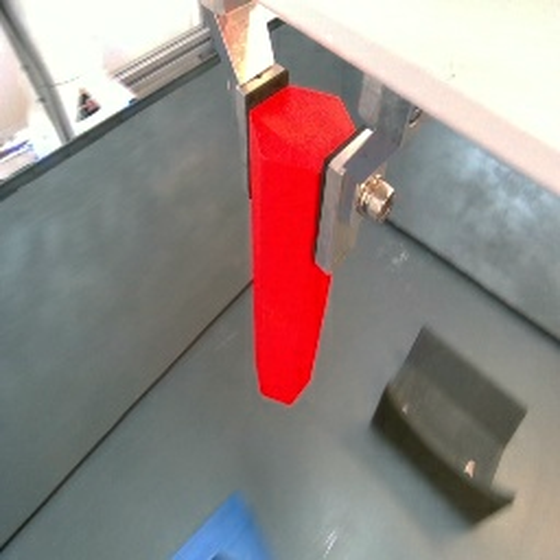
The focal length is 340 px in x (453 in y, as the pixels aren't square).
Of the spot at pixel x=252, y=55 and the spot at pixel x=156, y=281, the spot at pixel x=156, y=281 is lower.
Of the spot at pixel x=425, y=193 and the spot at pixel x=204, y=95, the spot at pixel x=204, y=95 is higher.
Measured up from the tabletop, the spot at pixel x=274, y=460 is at 0 millimetres.
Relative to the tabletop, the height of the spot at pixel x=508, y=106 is 344 millimetres.
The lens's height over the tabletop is 379 millimetres.
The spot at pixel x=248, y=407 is 0 millimetres above the tabletop.
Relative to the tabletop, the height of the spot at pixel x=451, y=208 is 45 millimetres.
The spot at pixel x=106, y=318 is 67 millimetres above the tabletop.
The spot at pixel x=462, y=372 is 29 millimetres above the tabletop.
